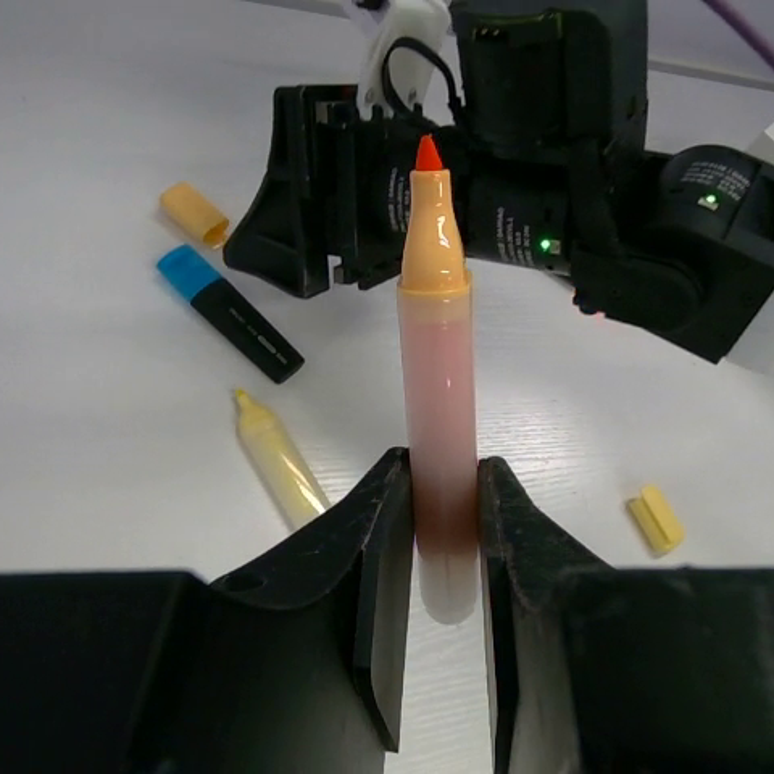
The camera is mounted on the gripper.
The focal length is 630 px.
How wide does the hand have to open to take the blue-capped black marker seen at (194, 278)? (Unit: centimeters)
2.5 centimeters

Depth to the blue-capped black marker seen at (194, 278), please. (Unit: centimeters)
38.2 centimeters

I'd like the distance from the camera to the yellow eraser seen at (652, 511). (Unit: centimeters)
42.3 centimeters

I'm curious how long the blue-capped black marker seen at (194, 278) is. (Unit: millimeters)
106 millimeters

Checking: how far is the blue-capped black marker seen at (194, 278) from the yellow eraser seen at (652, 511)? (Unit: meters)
0.329 meters

